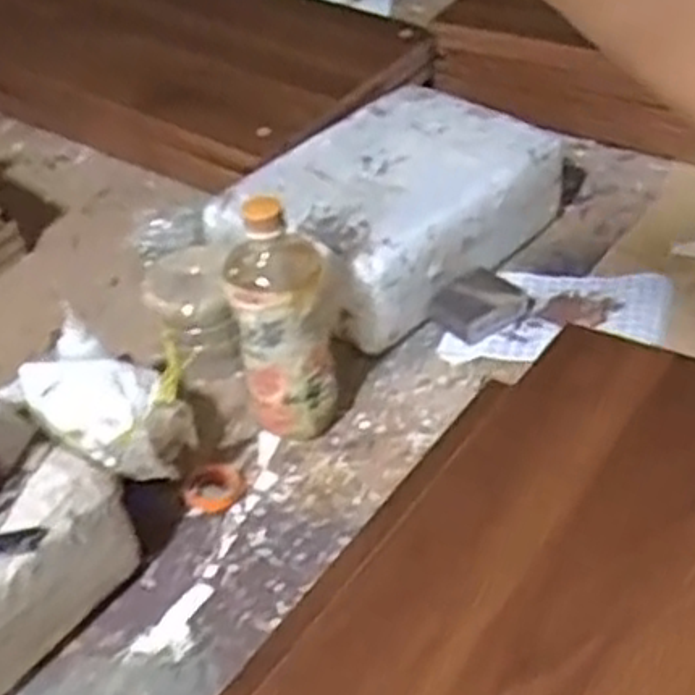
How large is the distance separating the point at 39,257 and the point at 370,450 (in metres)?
0.46

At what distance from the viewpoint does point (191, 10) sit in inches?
51.89

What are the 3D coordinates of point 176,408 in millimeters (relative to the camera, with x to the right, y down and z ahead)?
(-120, 43, 706)

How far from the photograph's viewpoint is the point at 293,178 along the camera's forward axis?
3.085 ft

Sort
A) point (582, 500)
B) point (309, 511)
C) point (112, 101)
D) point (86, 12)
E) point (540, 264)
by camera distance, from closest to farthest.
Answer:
point (582, 500) → point (309, 511) → point (540, 264) → point (112, 101) → point (86, 12)

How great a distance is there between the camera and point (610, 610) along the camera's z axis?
1.915ft

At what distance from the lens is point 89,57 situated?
3.869 ft

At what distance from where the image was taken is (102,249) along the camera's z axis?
3.443 feet

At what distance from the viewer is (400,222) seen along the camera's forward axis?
855 mm

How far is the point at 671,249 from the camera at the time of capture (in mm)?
943

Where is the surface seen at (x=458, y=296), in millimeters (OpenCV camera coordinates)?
(102, -47, 908)

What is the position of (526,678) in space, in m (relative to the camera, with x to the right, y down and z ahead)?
(0.100, 0.184, 0.551)

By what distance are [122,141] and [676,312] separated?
2.134ft

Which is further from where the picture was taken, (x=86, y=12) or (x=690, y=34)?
(x=86, y=12)

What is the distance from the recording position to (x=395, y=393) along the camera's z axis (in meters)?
0.84

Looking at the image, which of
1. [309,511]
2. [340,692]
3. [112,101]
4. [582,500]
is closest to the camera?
[340,692]

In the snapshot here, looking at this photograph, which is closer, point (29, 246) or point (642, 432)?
point (642, 432)

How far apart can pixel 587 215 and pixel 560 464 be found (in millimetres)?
445

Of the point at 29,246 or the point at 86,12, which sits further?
the point at 86,12

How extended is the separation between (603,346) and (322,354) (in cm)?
21.9

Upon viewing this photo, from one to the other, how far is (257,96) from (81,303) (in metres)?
0.29

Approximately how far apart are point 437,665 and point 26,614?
0.27 m

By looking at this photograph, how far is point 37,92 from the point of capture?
1.19 metres
